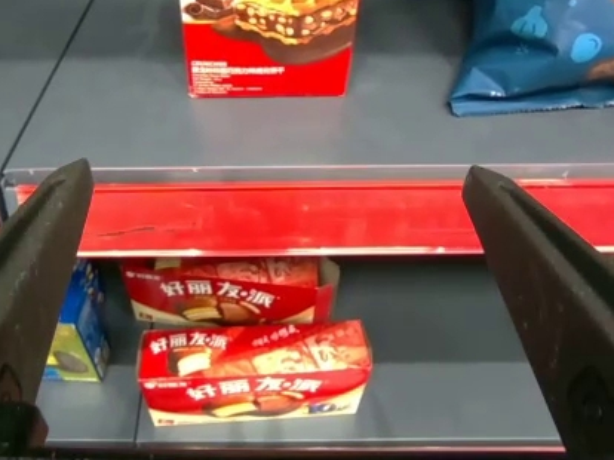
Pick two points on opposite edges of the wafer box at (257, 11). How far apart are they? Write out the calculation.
Actual size ≈ 10.4 cm
Opposite edges: (181, 11), (358, 11)
Size in pixels = 358 − 181 = 177 px
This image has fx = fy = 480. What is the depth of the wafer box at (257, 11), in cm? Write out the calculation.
Depth = focal length × actual size / size in pixels = 480 × 10.4 / 177 = 28.2 cm
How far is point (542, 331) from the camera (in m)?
0.09
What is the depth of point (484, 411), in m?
0.59
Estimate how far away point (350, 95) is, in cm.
31.5
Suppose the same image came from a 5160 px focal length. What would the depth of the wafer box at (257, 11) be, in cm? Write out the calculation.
Depth = focal length × actual size / size in pixels = 5160 × 10.4 / 177 = 303.2 cm
